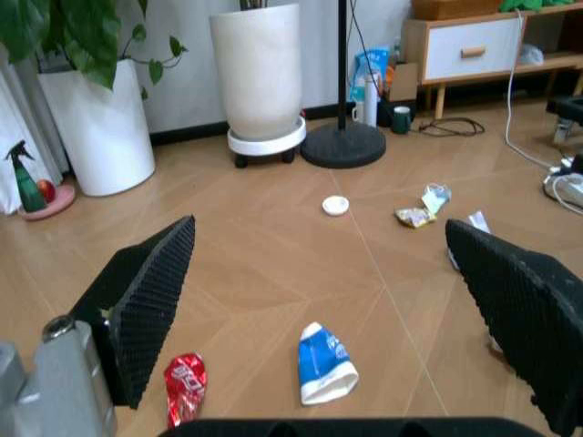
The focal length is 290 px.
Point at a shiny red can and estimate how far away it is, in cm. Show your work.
Location: (185, 373)
Opposite edges: (167, 391), (205, 389)
Size in pixels = √((205 − 167)² + (391 − 389)²) = 38 px
True size ≈ 7.3 cm
Distance = focal length × true size ÷ size in pixels = 290 × 7.3 ÷ 38 = 55.7 cm
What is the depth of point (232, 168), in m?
1.428
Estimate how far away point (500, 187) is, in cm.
107.7
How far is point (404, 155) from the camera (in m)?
1.344
